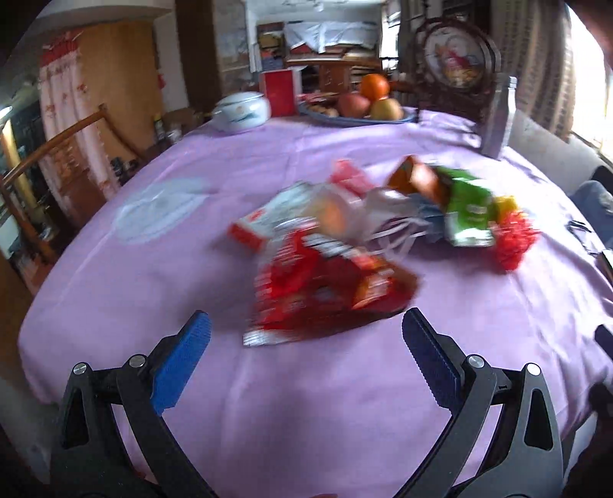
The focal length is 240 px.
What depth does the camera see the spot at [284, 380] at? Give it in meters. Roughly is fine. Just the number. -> 0.12
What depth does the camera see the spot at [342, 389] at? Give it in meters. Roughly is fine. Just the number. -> 0.12
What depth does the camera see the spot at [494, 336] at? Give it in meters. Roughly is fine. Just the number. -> 0.13
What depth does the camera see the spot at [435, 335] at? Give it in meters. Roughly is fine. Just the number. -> 0.08
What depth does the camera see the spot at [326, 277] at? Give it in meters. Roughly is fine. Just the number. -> 0.13
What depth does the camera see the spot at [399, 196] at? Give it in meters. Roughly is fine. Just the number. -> 0.19
